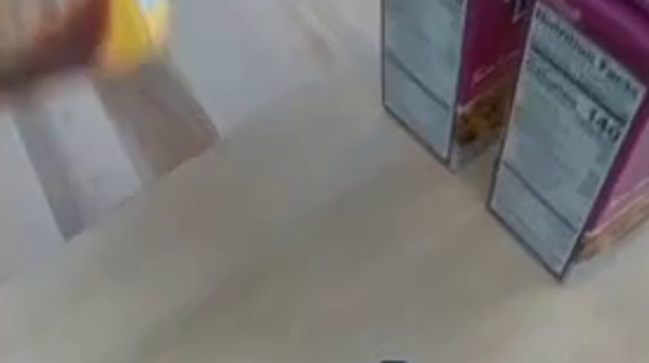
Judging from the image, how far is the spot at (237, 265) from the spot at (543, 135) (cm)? The actual distance between the spot at (237, 265) and the spot at (543, 135) is close to 12.3 cm.
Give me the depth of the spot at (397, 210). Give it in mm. From the lens, the spot at (397, 210) is about 299 mm away.
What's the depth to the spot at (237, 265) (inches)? Measured from the camera, the spot at (237, 265) is 11.5 in away.
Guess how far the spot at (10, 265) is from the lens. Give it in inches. The range from the camera to the spot at (10, 265) is 13.7 in.
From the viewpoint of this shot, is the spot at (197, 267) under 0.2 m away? No.
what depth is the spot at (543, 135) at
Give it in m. In this image, the depth of the spot at (543, 135) is roughly 0.234 m.
